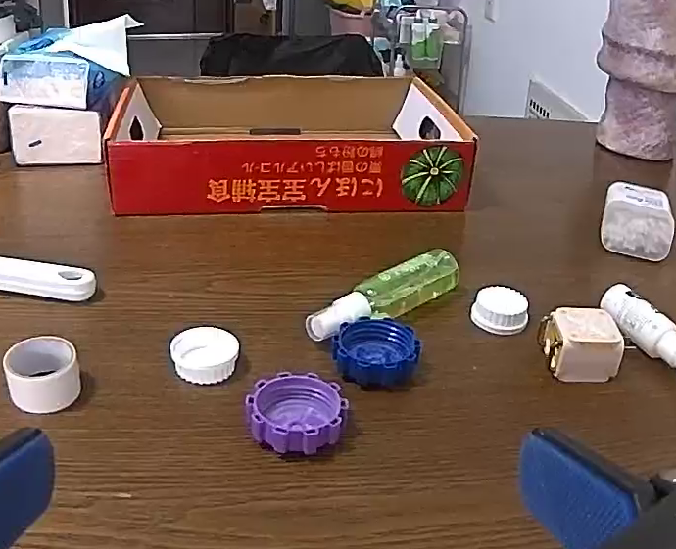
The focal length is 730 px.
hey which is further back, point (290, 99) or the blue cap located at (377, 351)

point (290, 99)

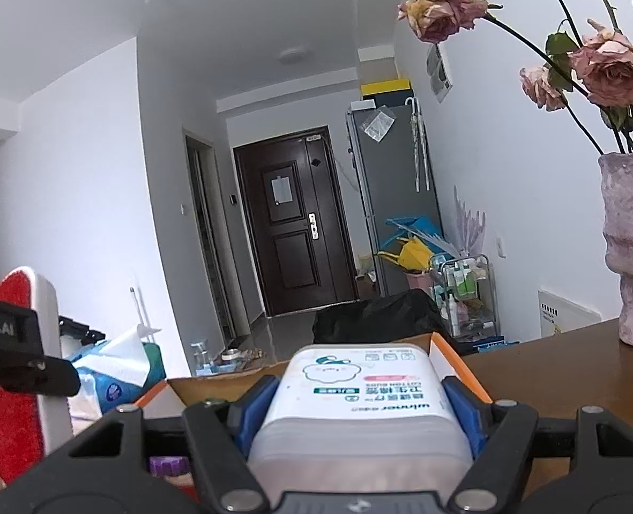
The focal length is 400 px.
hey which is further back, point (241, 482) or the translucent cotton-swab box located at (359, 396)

the translucent cotton-swab box located at (359, 396)

